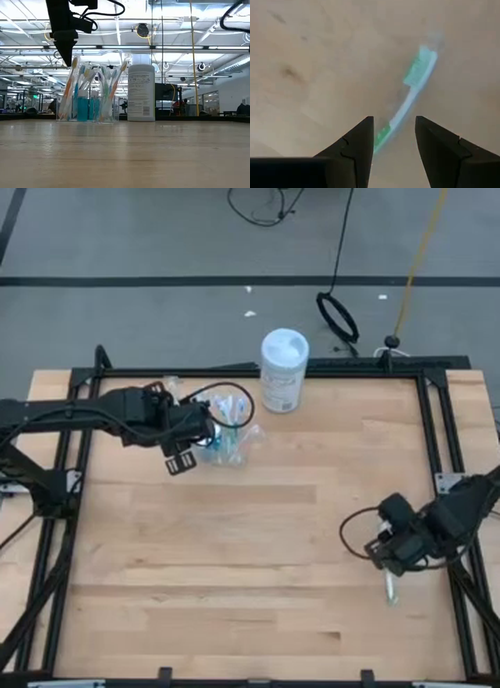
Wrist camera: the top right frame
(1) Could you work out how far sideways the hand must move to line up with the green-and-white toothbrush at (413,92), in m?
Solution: 0.020 m right
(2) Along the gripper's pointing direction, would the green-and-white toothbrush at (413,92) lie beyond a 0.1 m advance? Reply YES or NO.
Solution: NO
